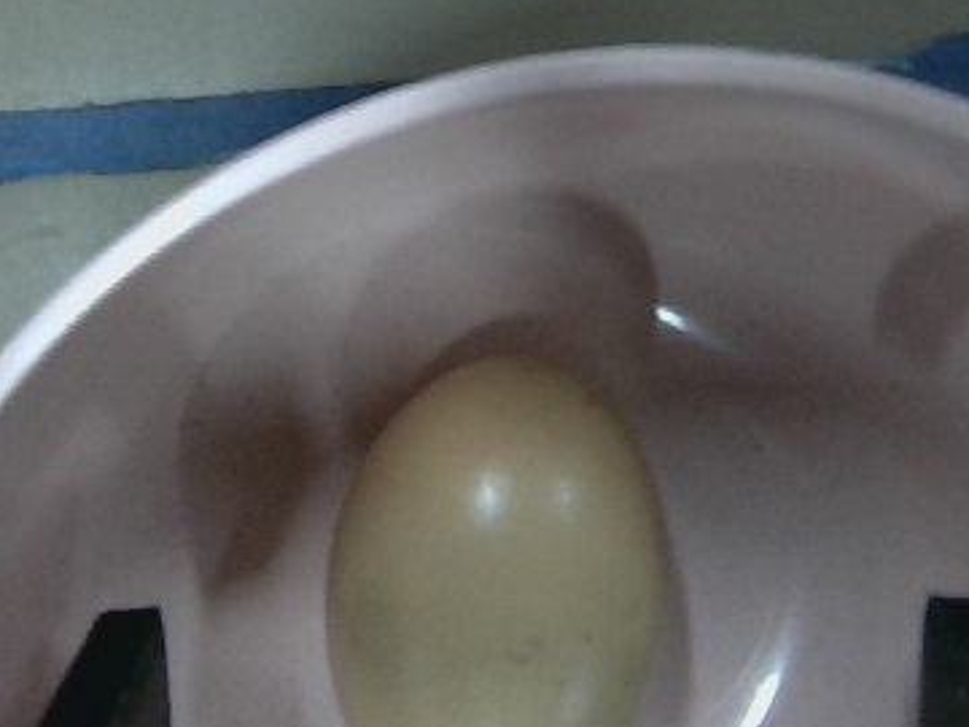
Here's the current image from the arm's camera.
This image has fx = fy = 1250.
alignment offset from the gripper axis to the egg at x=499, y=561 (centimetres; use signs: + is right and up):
[-0.5, 1.6]
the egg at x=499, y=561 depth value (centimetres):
14.6
